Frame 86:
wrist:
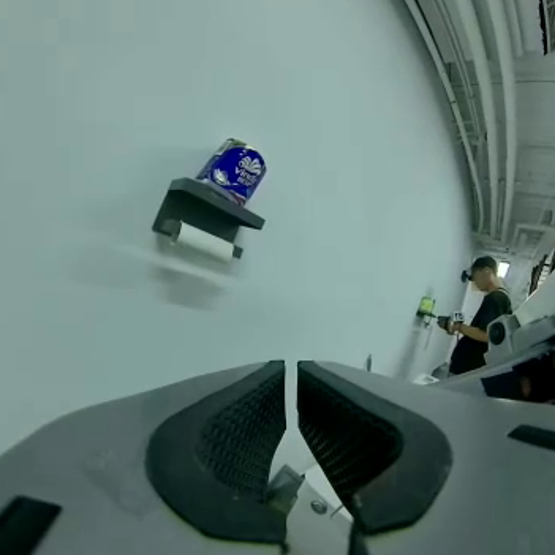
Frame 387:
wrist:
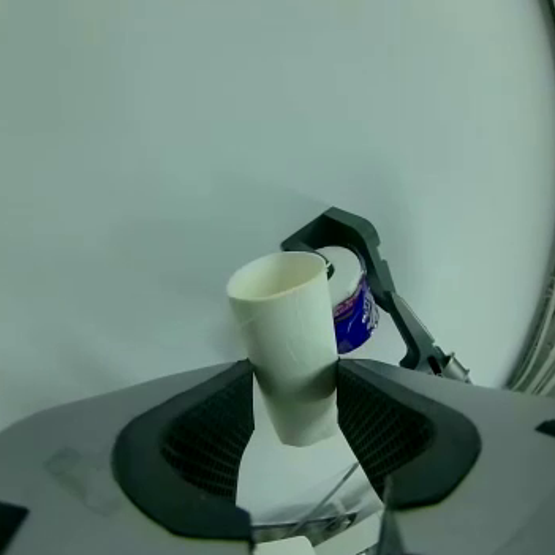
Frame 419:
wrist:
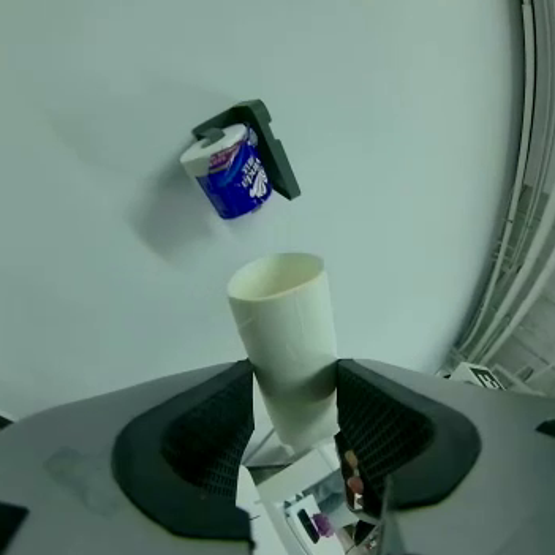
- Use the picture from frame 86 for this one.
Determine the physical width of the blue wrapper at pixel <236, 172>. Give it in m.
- About 0.090 m, judging by the image.
